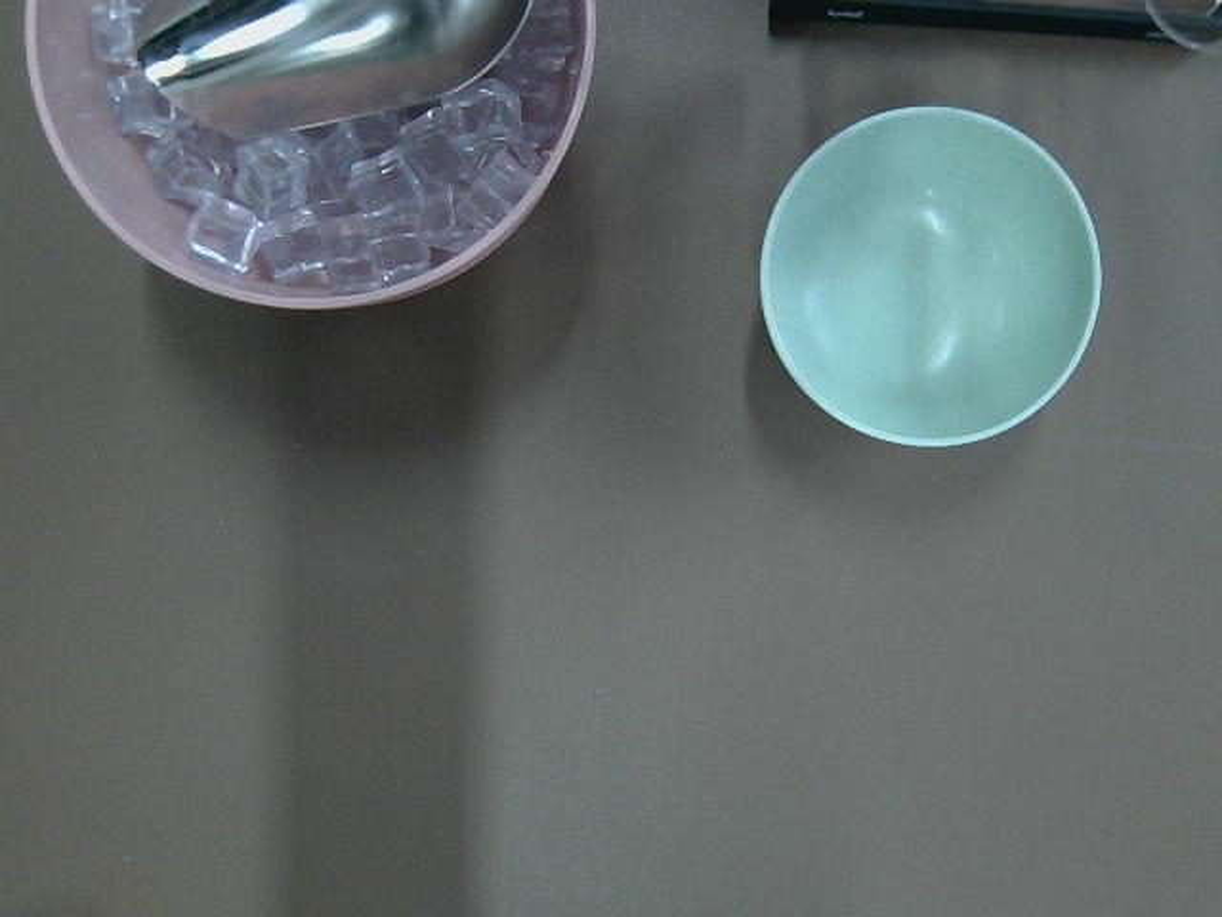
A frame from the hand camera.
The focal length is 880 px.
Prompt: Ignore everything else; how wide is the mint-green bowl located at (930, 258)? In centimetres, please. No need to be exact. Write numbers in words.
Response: fourteen centimetres

